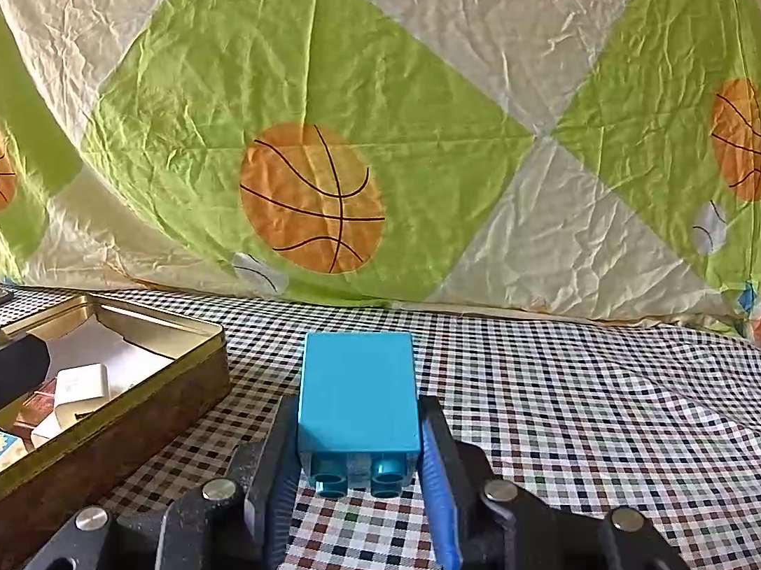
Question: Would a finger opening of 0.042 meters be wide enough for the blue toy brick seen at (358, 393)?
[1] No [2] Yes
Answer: 2

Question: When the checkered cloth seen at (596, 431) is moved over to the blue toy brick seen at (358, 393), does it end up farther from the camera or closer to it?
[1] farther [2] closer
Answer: 2

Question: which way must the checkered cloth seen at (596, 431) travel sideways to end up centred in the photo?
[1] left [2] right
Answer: 1

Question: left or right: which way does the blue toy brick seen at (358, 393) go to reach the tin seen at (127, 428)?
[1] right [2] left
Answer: 2

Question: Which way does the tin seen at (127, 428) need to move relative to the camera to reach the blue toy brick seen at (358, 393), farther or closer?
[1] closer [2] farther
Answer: 1

